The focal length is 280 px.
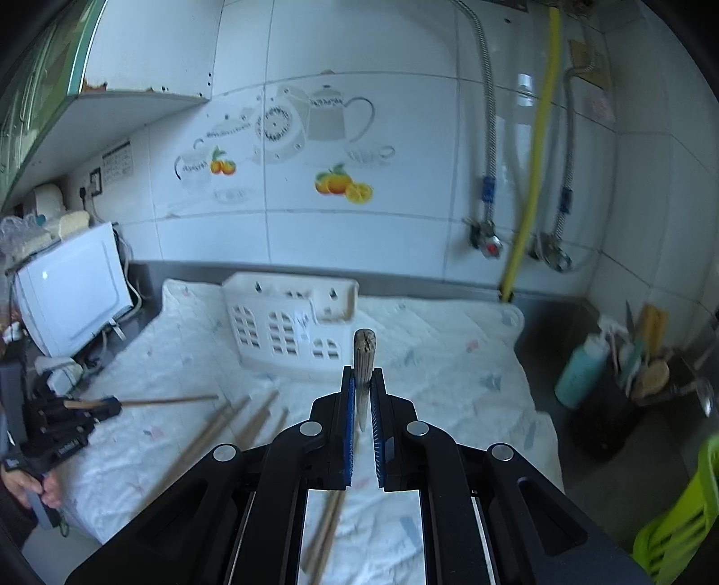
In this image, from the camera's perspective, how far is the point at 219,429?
313 millimetres

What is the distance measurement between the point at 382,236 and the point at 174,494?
18.27 inches

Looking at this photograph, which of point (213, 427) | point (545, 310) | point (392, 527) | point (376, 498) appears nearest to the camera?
point (392, 527)

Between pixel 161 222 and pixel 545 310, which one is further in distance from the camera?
pixel 161 222

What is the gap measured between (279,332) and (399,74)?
0.447m

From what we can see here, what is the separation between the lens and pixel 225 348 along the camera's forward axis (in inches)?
18.34

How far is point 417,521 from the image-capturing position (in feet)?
0.718

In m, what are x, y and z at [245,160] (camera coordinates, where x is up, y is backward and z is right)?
(0.270, -0.432, -0.211)

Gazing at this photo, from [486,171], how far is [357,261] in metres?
0.274

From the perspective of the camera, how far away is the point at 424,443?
63 mm

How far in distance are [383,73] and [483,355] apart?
0.519 m

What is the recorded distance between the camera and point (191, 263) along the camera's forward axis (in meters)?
0.550

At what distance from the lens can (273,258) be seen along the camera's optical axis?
20.53 inches

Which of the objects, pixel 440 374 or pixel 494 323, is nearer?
pixel 440 374

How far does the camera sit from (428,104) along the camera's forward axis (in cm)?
34.3

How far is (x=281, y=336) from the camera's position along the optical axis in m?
0.380

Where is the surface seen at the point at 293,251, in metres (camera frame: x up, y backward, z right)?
(0.103, -0.509, -0.124)

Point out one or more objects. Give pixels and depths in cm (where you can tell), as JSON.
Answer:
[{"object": "holder", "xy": [287, 324], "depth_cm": 36.8}, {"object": "teal bottle", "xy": [579, 365], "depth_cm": 32.7}, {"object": "white appliance", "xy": [72, 288]}]
